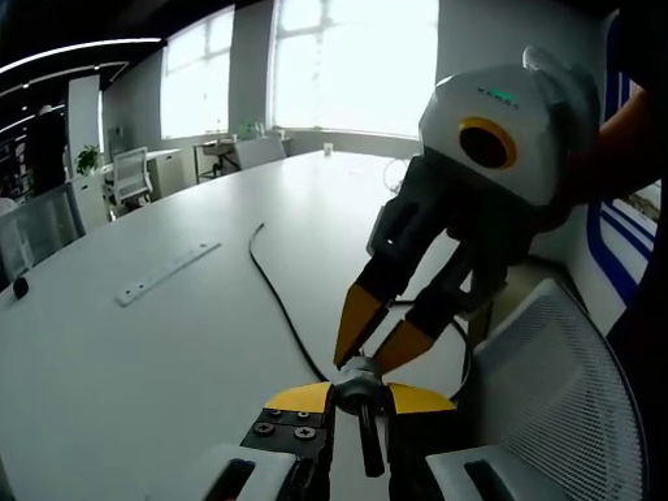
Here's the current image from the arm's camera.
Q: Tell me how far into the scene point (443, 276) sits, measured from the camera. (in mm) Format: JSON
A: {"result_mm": 136}
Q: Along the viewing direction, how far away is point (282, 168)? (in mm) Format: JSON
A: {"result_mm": 1471}
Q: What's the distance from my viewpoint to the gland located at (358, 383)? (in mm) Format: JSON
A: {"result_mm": 109}
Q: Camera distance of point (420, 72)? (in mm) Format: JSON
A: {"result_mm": 2000}
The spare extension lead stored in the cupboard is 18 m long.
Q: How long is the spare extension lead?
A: 18 m
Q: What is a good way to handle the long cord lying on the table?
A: Move it gently, without kinking or yanking it.
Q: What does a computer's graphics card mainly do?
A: It renders images for the display.
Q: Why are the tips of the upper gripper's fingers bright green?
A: They aren't green; they're orange-yellow.
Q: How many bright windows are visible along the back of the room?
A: Two
